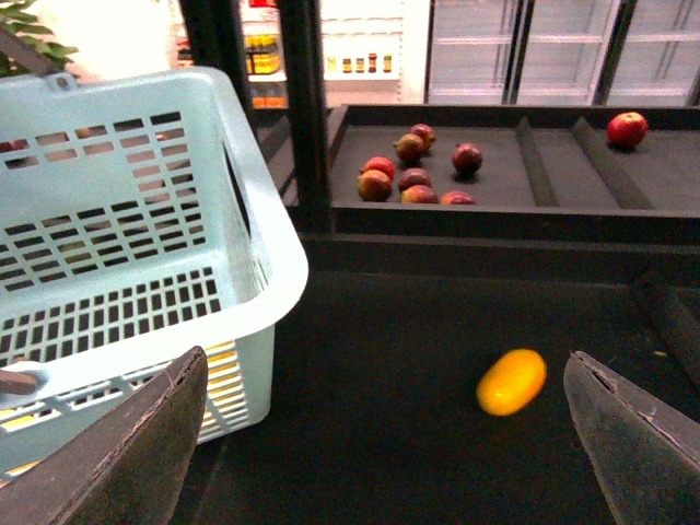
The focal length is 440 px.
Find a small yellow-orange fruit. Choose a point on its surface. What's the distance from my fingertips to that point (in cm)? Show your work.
Where the fingertips would meet: pixel (384, 365), depth ≈ 10.0 cm
Small yellow-orange fruit: pixel (512, 381), depth ≈ 53.3 cm
Forward = object depth - fingertip depth = 53.3 - 10.0 = 43.3 cm
Right of the fingertips ≈ 19.1 cm
Down from the fingertips ≈ 11.7 cm
Total distance = √(forward² + right² + down²) = √(43.3² + 19.1² + 11.7²) = 48.8 cm
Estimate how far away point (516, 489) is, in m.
0.475
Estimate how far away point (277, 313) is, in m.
0.201
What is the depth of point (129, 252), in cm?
44.8
